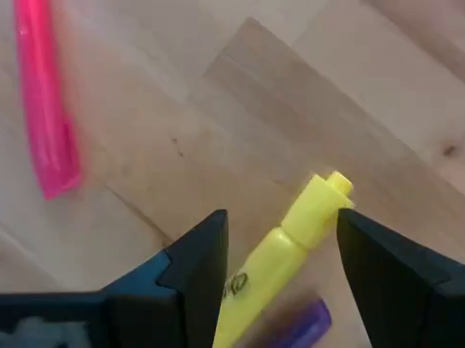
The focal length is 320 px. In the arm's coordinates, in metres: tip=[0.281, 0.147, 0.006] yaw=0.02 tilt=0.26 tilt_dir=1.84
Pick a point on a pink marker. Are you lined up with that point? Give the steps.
Pink marker: pixel (45, 97)
Spot straight below the gripper: (288, 216)
Error right in the picture ≈ -0.093 m
Error up in the picture ≈ 0.045 m
Picture right, in the arm's axes = (cos(yaw), sin(yaw)) = (cos(0.02), sin(0.02)) = (1.000, 0.020)
Picture up, in the arm's axes = (-sin(yaw), cos(yaw)) = (-0.020, 1.000)
Move = error right × picture right + error up × picture up = -0.093 × (1.000, 0.020) + 0.045 × (-0.020, 1.000) = (-0.094, 0.043) m
Goal = tip + move = (0.281, 0.147) + (-0.094, 0.043) = (0.187, 0.190) m
Length of the move = √((-0.094)² + 0.043²) = 0.103 m
Lined up (within 0.02 m)? 0.103 ≥ 0.02, so no
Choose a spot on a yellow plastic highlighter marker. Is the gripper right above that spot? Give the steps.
Yellow plastic highlighter marker: pixel (284, 246)
Spot straight below the gripper: (288, 216)
Error right in the picture ≈ -0.002 m
Error up in the picture ≈ -0.011 m
Picture right, in the arm's axes = (cos(yaw), sin(yaw)) = (cos(0.02), sin(0.02)) = (1.000, 0.020)
Picture up, in the arm's axes = (-sin(yaw), cos(yaw)) = (-0.020, 1.000)
Move = error right × picture right + error up × picture up = -0.002 × (1.000, 0.020) + (-0.011) × (-0.020, 1.000) = (-0.002, -0.011) m
Goal = tip + move = (0.281, 0.147) + (-0.002, -0.011) = (0.279, 0.136) m
Length of the move = √((-0.002)² + (-0.011)²) = 0.011 m
Lined up (within 0.02 m)? 0.011 < 0.02, so yes
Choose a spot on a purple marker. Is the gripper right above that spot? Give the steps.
Purple marker: pixel (301, 324)
Spot straight below the gripper: (288, 216)
Error right in the picture ≈ 0.006 m
Error up in the picture ≈ -0.049 m
Picture right, in the arm's axes = (cos(yaw), sin(yaw)) = (cos(0.02), sin(0.02)) = (1.000, 0.020)
Picture up, in the arm's axes = (-sin(yaw), cos(yaw)) = (-0.020, 1.000)
Move = error right × picture right + error up × picture up = 0.006 × (1.000, 0.020) + (-0.049) × (-0.020, 1.000) = (0.007, -0.049) m
Goal = tip + move = (0.281, 0.147) + (0.007, -0.049) = (0.288, 0.098) m
Length of the move = √(0.007² + (-0.049)²) = 0.049 m
Lined up (within 0.02 m)? 0.049 ≥ 0.02, so no
